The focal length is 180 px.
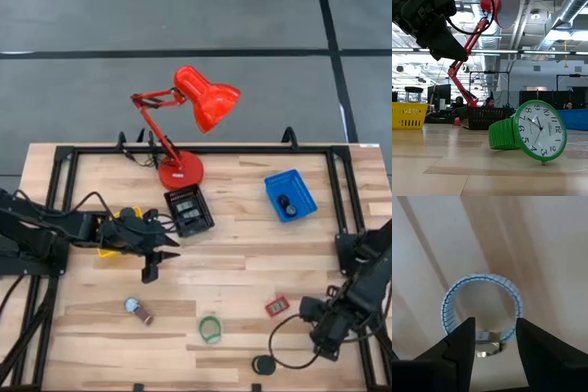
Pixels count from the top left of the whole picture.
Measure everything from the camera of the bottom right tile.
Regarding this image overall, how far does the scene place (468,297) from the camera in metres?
0.153

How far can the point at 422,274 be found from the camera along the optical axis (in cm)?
15.1

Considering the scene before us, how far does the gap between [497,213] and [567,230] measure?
0.047 m

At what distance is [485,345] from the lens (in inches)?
5.50

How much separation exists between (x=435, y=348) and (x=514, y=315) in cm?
9.6

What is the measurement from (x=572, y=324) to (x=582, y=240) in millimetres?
65

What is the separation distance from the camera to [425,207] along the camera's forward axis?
0.127 metres

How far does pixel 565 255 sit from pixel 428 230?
10.2 cm

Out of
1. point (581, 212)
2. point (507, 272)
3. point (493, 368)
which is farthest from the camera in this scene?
point (493, 368)

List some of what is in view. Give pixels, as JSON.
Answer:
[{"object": "clear ring", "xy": [480, 309]}]

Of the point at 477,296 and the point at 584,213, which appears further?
the point at 477,296

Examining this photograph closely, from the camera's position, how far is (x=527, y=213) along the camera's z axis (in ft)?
0.387

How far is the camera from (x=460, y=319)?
6.47 inches

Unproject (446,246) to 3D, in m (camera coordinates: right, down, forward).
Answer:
(-0.034, -0.037, 0.137)

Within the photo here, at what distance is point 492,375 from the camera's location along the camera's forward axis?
7.44 inches

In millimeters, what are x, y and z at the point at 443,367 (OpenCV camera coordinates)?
(-12, 18, 44)

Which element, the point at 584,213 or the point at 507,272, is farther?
the point at 507,272

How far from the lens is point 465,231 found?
129 mm
